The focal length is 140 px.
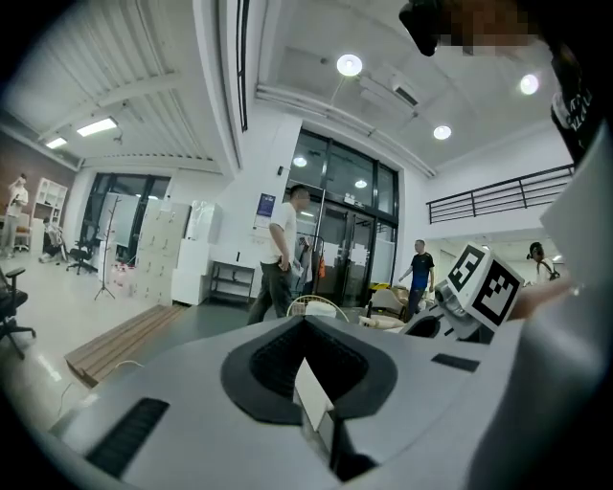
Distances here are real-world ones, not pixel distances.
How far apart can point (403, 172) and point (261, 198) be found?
4.45 meters

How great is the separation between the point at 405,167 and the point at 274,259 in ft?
17.13

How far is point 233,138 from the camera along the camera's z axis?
1787mm

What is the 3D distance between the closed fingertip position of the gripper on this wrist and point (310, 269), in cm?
248.8

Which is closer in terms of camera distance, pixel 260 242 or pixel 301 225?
pixel 260 242

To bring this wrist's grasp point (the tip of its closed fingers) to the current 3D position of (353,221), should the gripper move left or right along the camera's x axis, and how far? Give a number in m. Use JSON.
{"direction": "right", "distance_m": 1.272}

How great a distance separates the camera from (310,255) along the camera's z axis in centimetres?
261.5

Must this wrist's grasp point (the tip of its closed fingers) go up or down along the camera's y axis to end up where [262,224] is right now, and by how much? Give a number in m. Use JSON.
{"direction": "up", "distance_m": 0.476}

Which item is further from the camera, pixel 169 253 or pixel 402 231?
pixel 402 231

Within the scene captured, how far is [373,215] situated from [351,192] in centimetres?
86.7

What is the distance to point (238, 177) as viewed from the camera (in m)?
2.60

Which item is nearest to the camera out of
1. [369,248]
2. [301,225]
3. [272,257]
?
[272,257]

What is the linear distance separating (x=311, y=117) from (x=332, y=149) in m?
1.05

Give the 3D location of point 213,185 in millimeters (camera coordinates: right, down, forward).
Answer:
(-1783, -1211, 2457)

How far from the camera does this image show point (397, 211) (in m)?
3.96

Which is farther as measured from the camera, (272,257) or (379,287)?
(379,287)

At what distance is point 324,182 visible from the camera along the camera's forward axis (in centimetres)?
338.3

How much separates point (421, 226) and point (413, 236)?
25.52 inches

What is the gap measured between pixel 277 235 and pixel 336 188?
9.712 feet

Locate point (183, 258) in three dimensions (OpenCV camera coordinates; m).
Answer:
(-1.878, 0.196, 1.877)

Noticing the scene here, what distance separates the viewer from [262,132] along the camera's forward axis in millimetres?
2744

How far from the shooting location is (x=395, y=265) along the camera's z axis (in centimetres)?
377.2

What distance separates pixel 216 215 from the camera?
2.30 meters

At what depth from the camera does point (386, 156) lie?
3.61m

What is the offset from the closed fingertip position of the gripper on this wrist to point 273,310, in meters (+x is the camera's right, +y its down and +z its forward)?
(-0.562, 1.128, 2.387)

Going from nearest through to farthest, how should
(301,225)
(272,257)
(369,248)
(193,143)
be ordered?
(272,257) < (193,143) < (301,225) < (369,248)

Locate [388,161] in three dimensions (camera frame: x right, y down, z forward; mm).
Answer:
(2647, -2669, 3760)
